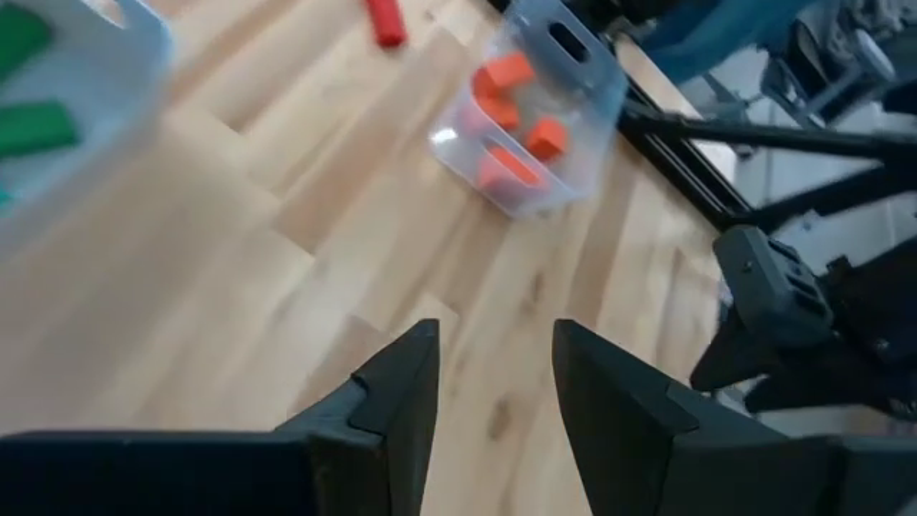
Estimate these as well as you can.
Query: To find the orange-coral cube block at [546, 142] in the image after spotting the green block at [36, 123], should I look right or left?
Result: right
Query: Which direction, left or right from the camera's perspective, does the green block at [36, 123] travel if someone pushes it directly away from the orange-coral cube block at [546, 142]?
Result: left
